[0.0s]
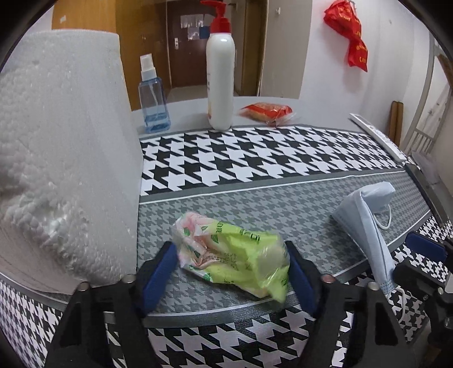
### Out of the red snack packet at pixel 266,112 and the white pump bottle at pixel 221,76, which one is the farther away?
The red snack packet

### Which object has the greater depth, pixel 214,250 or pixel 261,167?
Pixel 261,167

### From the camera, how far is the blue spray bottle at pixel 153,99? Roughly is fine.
Approximately 21 centimetres

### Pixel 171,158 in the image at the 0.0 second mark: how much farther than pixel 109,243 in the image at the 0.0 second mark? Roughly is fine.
Approximately 12 centimetres

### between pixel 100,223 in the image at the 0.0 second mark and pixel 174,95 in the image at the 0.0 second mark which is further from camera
Pixel 174,95 in the image at the 0.0 second mark

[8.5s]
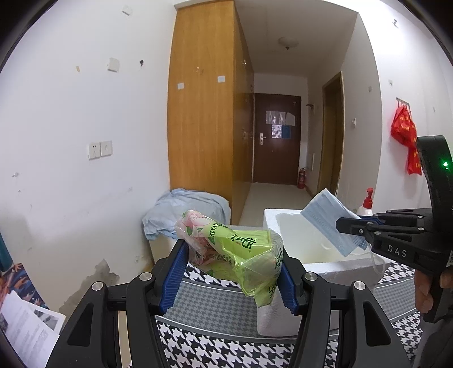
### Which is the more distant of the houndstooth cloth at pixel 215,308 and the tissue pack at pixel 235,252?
The houndstooth cloth

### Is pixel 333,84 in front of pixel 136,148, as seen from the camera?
No

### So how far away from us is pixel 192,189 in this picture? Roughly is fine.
Approximately 156 centimetres

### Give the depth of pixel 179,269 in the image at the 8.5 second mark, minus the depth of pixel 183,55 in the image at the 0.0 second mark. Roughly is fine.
-239 centimetres

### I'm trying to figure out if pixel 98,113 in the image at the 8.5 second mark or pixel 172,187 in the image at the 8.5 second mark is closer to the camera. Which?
Pixel 98,113 in the image at the 8.5 second mark

